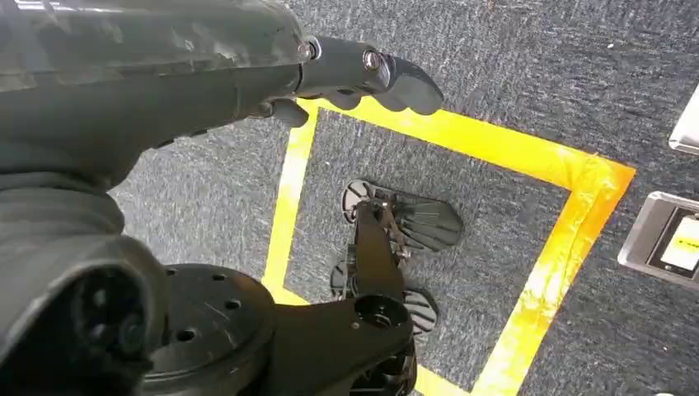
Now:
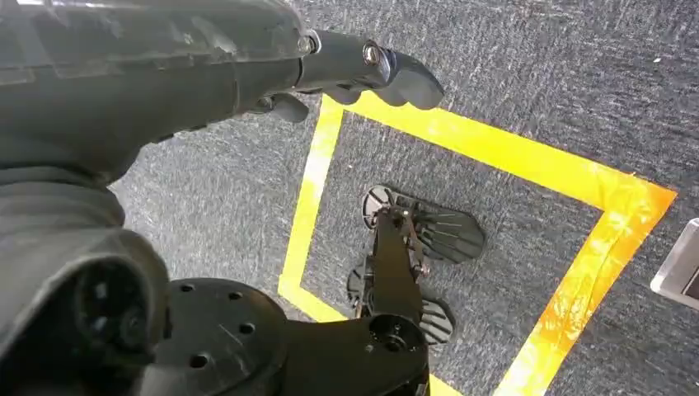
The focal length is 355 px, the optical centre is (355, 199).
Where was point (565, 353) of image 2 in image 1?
[544, 331]
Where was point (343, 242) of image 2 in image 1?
[324, 240]
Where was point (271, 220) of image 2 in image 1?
[251, 222]
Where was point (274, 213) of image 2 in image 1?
[253, 215]
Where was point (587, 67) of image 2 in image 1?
[548, 54]
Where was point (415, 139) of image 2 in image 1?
[390, 132]
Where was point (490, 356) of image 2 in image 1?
[474, 341]
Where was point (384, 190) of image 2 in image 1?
[362, 184]
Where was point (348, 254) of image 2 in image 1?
[330, 251]
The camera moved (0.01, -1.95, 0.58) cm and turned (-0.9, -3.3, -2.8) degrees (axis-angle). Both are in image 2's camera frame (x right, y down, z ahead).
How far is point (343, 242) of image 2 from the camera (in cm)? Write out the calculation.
Same point in image 1: (324, 240)
Lens distortion: small
Corrected for the turn = (324, 240) rotated by (0.9, 3.3, 2.8) degrees = (343, 233)
Shift in y = 233 − 242 = -9 px, too small to triangulate
Estimated depth ≈ 71.5 cm
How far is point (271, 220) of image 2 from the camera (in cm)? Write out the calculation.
Same point in image 1: (251, 222)
Lens distortion: small
Corrected for the turn = (251, 222) rotated by (0.9, 3.3, 2.8) degrees = (272, 212)
Shift in y = 212 − 220 = -8 px, too small to triangulate
Estimated depth ≈ 81.4 cm
